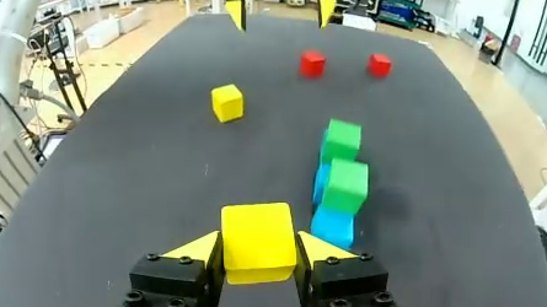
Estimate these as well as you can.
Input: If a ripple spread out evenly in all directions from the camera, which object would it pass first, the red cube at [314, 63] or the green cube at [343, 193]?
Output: The green cube
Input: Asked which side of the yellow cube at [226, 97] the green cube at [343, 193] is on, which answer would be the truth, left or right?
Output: Right
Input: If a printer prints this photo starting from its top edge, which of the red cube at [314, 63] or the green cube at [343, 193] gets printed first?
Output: The red cube
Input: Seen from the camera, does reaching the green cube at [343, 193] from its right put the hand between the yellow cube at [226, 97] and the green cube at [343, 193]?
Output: No
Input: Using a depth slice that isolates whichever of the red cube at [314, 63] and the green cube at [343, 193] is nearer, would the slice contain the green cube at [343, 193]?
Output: Yes
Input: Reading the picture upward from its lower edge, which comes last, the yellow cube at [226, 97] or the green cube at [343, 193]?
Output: The yellow cube
